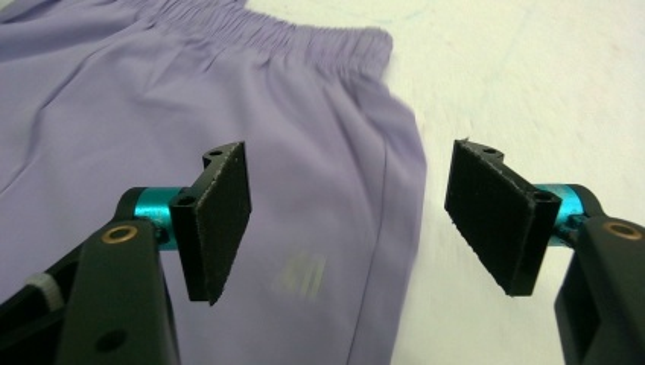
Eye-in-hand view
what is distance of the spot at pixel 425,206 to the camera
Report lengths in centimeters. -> Approximately 16.9 cm
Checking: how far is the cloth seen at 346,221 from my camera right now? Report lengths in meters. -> Approximately 0.162 m
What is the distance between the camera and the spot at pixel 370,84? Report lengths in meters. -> Approximately 0.205 m
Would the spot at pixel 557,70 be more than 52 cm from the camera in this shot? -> No
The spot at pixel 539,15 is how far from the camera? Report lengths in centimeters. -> Approximately 24.9 cm
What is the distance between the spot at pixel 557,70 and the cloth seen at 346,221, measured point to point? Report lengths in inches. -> Approximately 7.1 in
